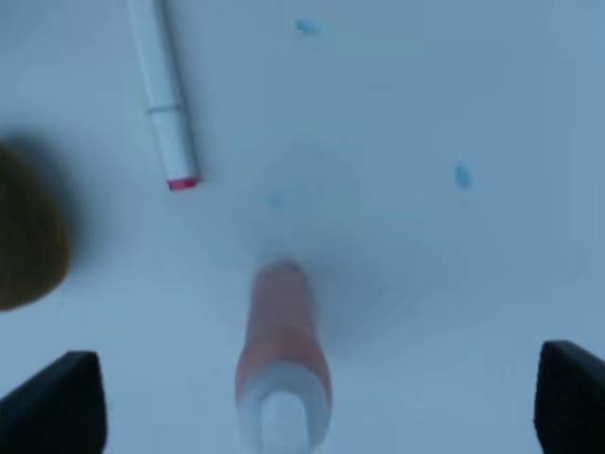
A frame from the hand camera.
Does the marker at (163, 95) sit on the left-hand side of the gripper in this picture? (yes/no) yes
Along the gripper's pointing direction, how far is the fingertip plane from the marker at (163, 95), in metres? 0.157
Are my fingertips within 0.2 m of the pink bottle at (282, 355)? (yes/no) yes
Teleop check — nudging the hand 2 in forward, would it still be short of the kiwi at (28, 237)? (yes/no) yes
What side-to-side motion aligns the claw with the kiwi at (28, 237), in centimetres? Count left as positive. +11.8
